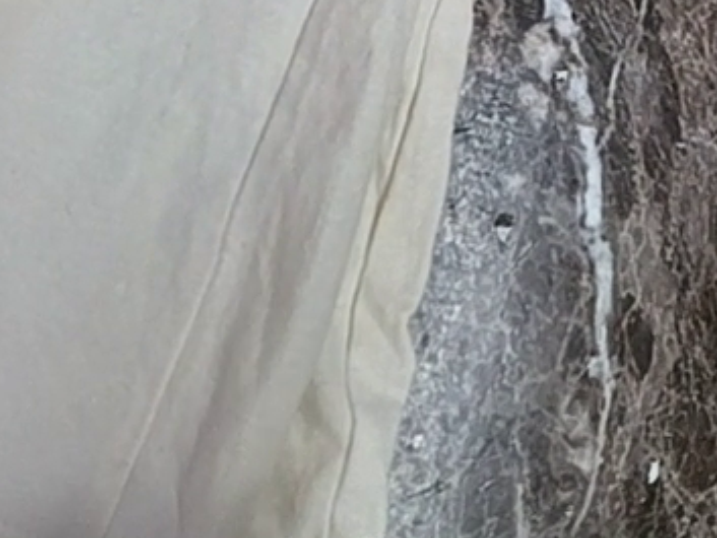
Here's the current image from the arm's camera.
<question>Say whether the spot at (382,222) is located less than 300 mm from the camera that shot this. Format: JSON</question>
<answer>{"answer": true}</answer>
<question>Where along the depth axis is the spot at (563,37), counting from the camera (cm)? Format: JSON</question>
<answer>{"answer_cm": 16}</answer>
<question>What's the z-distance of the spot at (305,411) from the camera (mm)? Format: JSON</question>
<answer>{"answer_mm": 123}</answer>
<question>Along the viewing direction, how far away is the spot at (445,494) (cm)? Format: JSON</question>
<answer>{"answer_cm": 14}</answer>
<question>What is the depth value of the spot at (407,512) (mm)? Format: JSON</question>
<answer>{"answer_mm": 139}</answer>
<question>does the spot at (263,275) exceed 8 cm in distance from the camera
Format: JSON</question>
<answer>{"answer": true}</answer>
